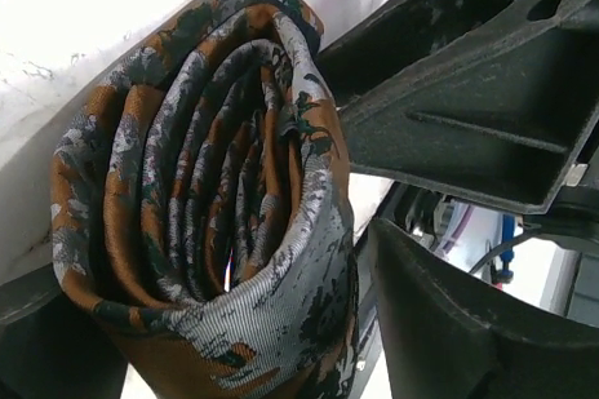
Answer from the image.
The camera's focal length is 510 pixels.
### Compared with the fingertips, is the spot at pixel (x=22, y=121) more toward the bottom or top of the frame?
top

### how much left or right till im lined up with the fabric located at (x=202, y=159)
left by 1.3 centimetres

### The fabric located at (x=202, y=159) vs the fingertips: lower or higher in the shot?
higher

